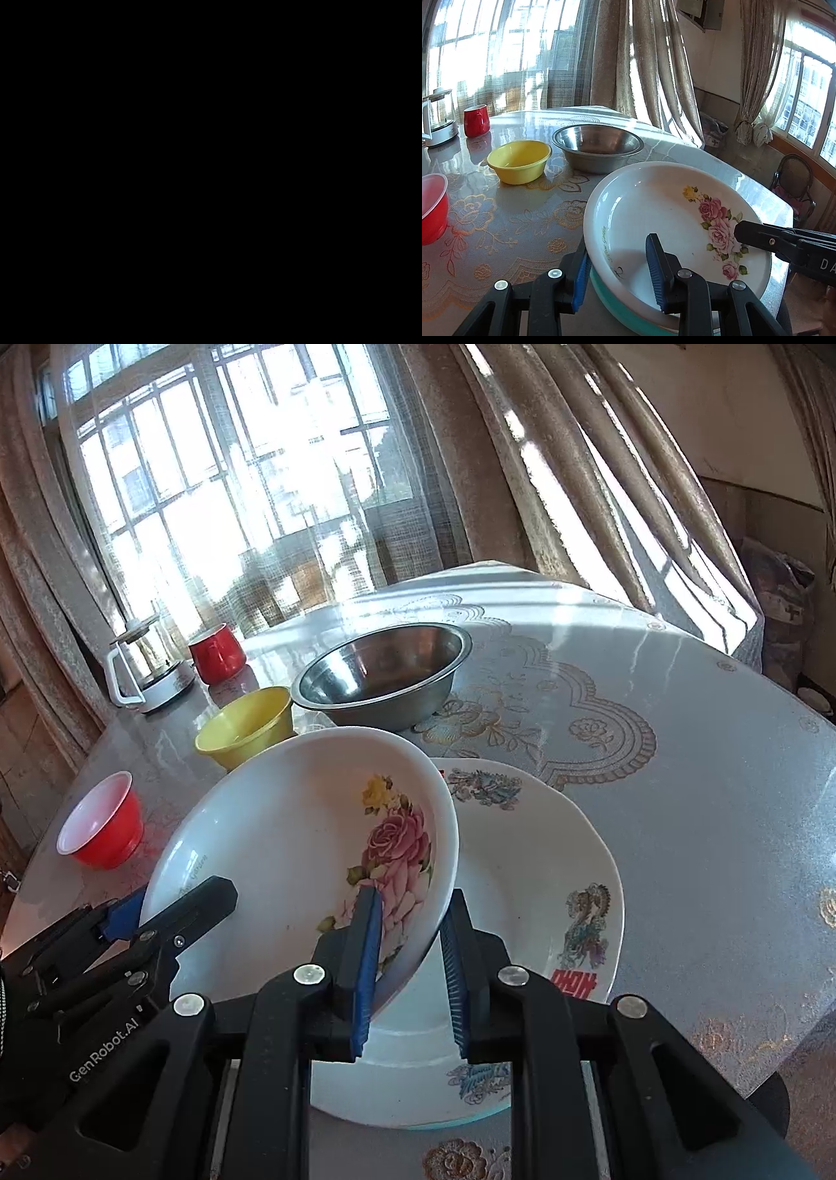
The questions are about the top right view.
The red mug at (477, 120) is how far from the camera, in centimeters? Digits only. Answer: 38
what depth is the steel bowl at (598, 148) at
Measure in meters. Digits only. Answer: 0.38
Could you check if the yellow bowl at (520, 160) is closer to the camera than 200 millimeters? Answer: No.
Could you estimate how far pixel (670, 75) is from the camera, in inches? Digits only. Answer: 44
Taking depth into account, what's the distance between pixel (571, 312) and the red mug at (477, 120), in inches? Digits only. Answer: 22
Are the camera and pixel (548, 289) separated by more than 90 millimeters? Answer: No.
